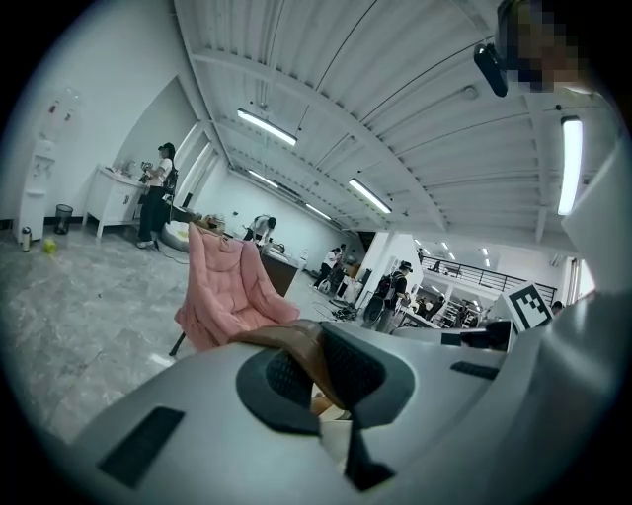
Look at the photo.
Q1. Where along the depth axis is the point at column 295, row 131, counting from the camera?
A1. 2350 millimetres

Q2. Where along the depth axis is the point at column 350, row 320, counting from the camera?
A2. 2981 millimetres

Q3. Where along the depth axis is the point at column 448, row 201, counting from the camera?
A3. 2047 millimetres

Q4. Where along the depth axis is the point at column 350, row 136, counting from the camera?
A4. 1970 millimetres

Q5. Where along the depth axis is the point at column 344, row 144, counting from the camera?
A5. 2201 millimetres

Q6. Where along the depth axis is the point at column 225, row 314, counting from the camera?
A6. 557 millimetres

